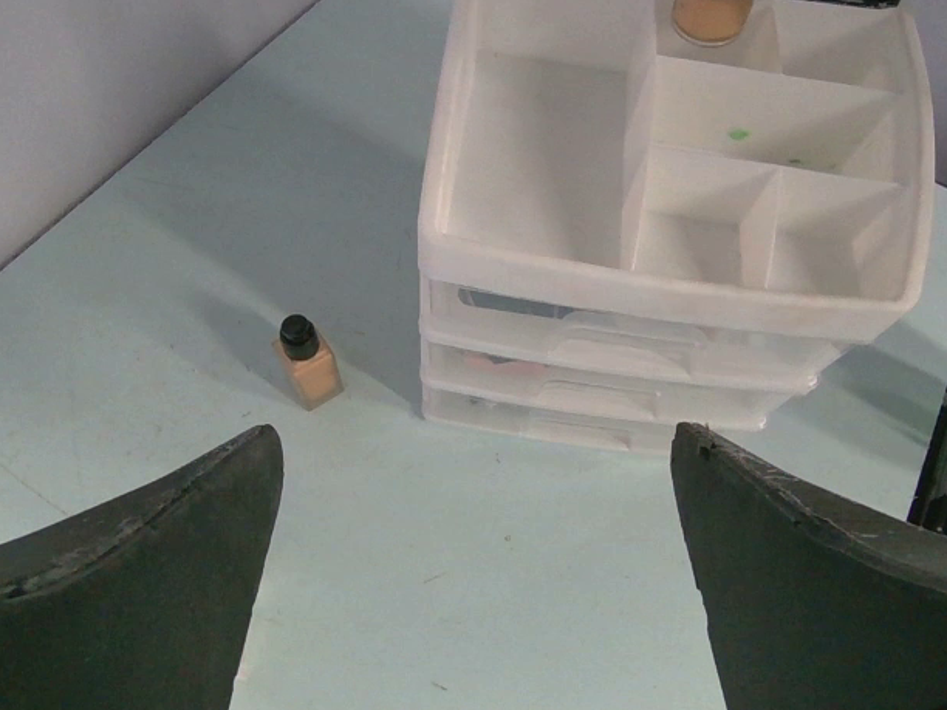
the white organizer seen at <683, 186> left/right of gripper: right
remaining stroke from the gripper tips to the beige bottle seen at <304, 351> (cm): 20
the beige bottle seen at <304, 351> sideways correction (cm; count right as positive): -11
